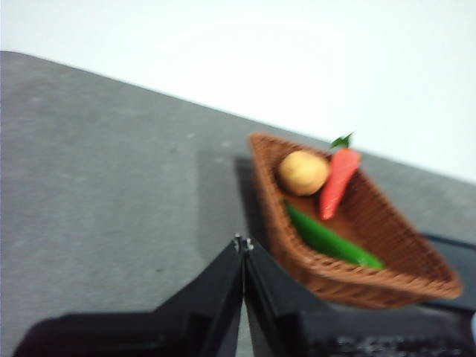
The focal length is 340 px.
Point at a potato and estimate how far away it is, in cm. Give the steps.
Position in the image: (303, 171)
Endpoints: (280, 162), (324, 183)
Apparent size = √((324 − 280)² + (183 − 162)²) = 49 px
Actual size ≈ 6.9 cm
Depth = focal length × actual size ÷ apparent size = 340 × 6.9 ÷ 49 = 47.9 cm
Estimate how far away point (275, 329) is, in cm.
7.3
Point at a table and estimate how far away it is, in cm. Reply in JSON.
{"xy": [112, 187], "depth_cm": 37.7}
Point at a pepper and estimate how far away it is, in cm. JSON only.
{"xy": [327, 239], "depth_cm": 36.8}
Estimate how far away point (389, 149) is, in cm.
89.8
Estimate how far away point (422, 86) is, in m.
0.811
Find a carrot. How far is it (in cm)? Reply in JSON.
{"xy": [338, 182], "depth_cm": 48.8}
